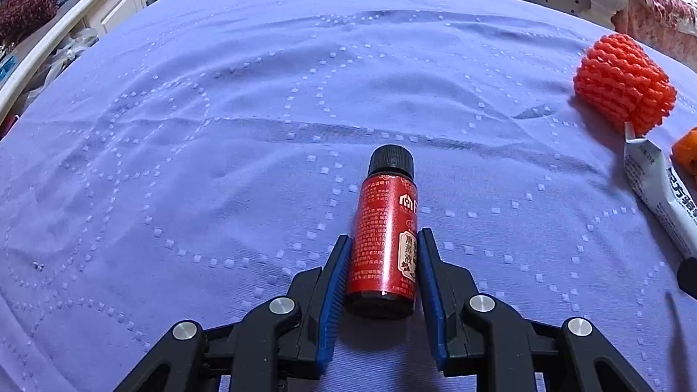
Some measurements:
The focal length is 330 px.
Quick check: is the small red bottle less than 1 cm wide?
=> No
From the black cap @ (391, 161) to the small red bottle @ (386, 239): what is the 3D move in camera-relative left/right, up/down and forward/back? (Unit: centimetres)
=> Left 0.3 cm / down 2.6 cm / back 2.7 cm
